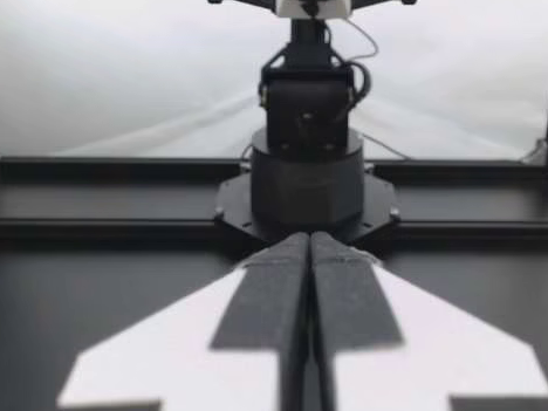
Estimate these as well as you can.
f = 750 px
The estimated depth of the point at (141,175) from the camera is 93.7cm.
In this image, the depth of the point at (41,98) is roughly 102.0cm.
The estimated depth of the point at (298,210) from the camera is 75.9cm.
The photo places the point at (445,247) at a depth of 76.6cm.
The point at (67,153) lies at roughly 104.4cm from the camera.
